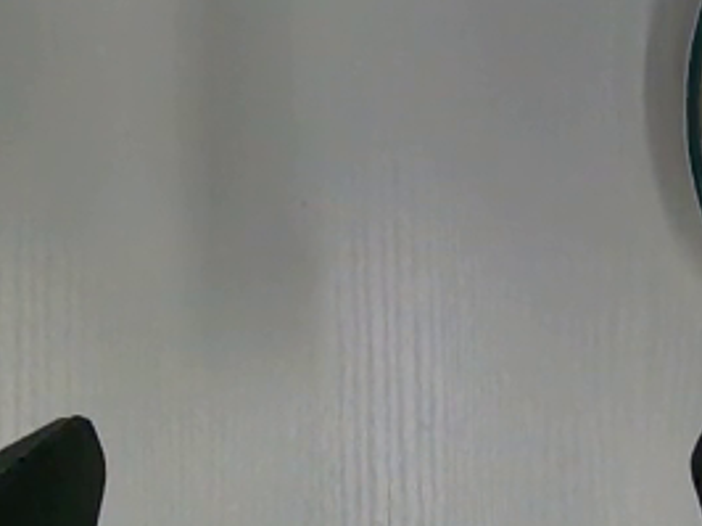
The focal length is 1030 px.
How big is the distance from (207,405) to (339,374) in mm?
42

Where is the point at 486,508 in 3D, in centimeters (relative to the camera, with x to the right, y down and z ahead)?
(4.5, 8.2, 33.7)

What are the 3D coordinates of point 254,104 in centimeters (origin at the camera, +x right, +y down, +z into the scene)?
(-2.9, -4.8, 31.8)

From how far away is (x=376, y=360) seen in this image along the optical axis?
328 millimetres

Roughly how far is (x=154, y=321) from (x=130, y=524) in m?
0.064

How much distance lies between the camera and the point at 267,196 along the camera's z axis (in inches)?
12.59

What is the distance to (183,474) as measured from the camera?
0.321 metres

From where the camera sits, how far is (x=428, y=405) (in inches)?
13.06

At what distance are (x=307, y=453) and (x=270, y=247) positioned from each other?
66 millimetres

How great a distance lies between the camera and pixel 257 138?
0.318 metres

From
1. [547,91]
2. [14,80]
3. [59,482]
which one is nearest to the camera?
[59,482]

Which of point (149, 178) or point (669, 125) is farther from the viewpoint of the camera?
point (669, 125)

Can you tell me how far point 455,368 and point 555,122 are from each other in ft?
0.281

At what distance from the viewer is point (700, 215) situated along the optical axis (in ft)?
1.118

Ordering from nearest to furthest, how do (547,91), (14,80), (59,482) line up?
(59,482) → (14,80) → (547,91)

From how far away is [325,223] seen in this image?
1.059 ft

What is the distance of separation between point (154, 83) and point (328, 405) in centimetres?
11.2

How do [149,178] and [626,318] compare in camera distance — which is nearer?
[149,178]

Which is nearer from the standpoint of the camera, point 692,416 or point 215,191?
point 215,191

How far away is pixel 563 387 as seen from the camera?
0.338 m

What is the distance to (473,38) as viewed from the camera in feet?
1.069

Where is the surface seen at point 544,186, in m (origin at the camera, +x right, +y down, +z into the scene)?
(0.063, -0.025, 0.332)

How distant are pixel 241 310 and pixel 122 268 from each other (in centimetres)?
3.8
